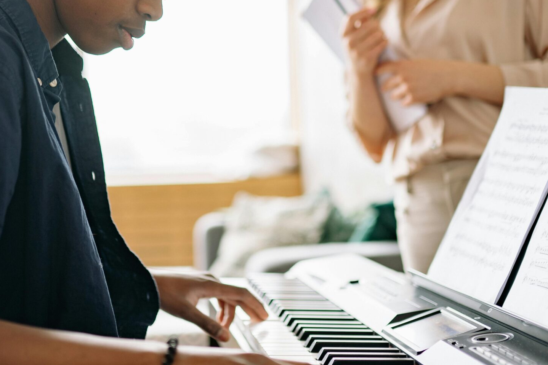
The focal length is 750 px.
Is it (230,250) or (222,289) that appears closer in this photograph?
(222,289)

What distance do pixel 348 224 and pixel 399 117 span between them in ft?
6.42

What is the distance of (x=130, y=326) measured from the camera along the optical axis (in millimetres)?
1119

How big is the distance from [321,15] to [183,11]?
3855mm

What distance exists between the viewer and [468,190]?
46.6 inches

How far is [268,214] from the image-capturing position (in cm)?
378

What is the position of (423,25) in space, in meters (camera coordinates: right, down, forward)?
(0.34, -0.36, 1.67)

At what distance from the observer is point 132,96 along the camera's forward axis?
211 inches

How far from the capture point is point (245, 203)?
3.96 m

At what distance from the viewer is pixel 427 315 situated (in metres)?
1.06

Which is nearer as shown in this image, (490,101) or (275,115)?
(490,101)

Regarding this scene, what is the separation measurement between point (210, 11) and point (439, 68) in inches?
162

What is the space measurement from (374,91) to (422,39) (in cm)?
16

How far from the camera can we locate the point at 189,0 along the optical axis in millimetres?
5389

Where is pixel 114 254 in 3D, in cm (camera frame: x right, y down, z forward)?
(-24, 11, 111)

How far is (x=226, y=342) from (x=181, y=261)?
396 centimetres

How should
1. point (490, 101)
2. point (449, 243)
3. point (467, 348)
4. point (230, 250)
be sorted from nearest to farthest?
1. point (467, 348)
2. point (449, 243)
3. point (490, 101)
4. point (230, 250)

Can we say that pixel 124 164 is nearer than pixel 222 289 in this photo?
No

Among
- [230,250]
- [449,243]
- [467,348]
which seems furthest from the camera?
[230,250]

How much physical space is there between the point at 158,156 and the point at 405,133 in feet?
12.8

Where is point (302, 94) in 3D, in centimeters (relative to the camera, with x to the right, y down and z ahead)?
(20, -64, 543)

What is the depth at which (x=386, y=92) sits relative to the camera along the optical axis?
168 cm

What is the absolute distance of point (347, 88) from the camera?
70.6 inches
